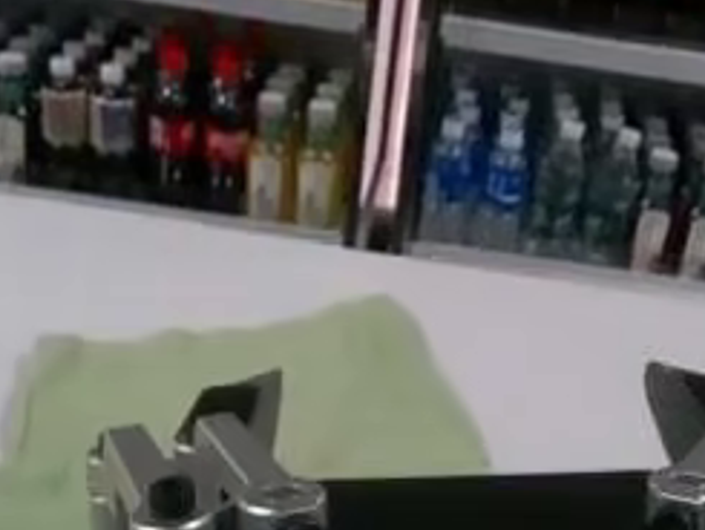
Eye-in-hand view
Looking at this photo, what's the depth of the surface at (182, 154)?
137.4 cm
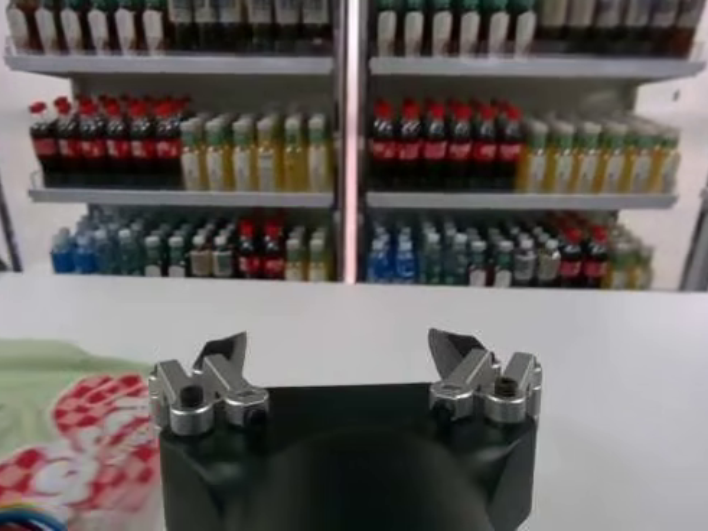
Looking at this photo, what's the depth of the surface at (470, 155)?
134.0 cm
